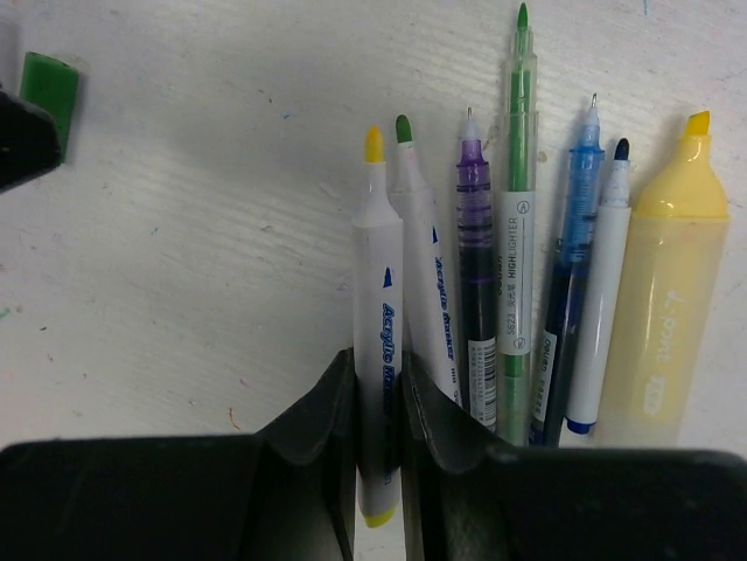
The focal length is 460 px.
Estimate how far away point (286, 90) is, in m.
0.131
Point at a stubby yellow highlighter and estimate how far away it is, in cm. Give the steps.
Location: (681, 215)
Edges: (622, 271), (712, 291)
Size in the image = sqrt((712 - 622)^2 + (291 - 271)^2) = 92 px
Actual size: about 2.6 cm
Distance = focal length * actual size / size in the image = 460 * 2.6 / 92 = 13.0 cm
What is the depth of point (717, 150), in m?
0.123
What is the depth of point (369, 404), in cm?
11.8
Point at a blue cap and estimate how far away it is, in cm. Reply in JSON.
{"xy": [577, 427], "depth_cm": 14.5}
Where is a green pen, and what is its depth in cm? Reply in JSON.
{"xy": [517, 193], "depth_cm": 12.6}
